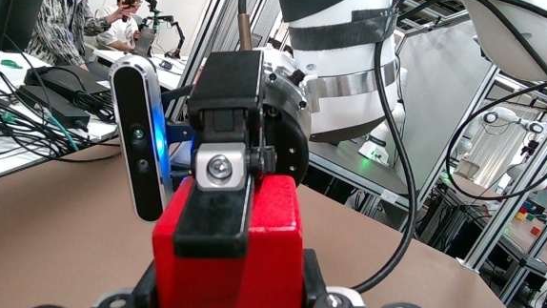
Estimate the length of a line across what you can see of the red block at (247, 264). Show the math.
Real span ≈ 4.6 cm
Endpoints: (155, 267), (302, 263)
Span in the image = √((302 - 155)² + (267 - 263)²) = 147 px
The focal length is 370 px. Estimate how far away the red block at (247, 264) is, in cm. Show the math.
Distance from the camera = focal length × real span / span in the image = 370 × 4.6 / 147 = 11.6 cm
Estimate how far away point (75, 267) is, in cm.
51.9
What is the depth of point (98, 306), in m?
0.11
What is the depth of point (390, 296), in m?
0.85
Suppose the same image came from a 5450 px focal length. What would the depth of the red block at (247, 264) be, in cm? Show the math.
Distance from the camera = focal length × real span / span in the image = 5450 × 4.6 / 147 = 170.5 cm
